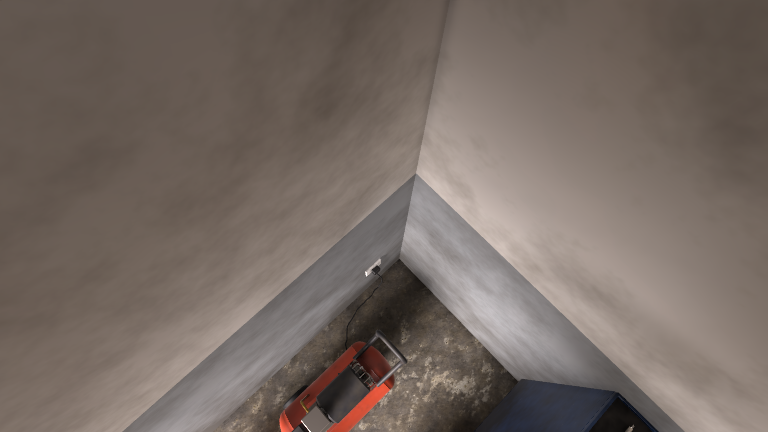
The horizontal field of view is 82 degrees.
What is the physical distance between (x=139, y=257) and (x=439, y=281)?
1504 millimetres

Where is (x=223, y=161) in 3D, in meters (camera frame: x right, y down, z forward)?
(-0.192, -0.065, 0.527)

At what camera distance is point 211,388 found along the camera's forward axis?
4.460 feet

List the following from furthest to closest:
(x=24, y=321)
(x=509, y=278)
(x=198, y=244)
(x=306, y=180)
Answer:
(x=509, y=278), (x=306, y=180), (x=198, y=244), (x=24, y=321)

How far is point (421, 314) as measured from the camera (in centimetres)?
219.2

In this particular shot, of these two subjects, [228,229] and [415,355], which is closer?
[228,229]

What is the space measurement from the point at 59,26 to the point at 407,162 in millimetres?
852

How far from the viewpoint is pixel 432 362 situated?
2122 mm

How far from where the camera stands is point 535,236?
3.084 feet

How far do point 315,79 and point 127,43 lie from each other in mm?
241

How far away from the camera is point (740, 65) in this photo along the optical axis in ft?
1.315

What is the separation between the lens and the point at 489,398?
2.075 meters

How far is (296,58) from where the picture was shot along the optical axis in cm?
48.4

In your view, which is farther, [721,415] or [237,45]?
[721,415]

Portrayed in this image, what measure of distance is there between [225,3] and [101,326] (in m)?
0.480

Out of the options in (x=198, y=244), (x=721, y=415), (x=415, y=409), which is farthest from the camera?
(x=415, y=409)

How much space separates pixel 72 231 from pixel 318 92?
31.2cm

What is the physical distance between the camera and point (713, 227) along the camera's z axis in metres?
0.553

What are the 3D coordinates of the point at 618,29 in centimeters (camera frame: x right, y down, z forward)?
(24.9, -19.8, 46.8)

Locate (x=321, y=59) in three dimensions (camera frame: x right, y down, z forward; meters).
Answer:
(-0.074, -0.184, 0.519)

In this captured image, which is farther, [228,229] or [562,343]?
[562,343]

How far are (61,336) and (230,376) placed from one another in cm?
95.8

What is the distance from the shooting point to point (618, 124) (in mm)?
557
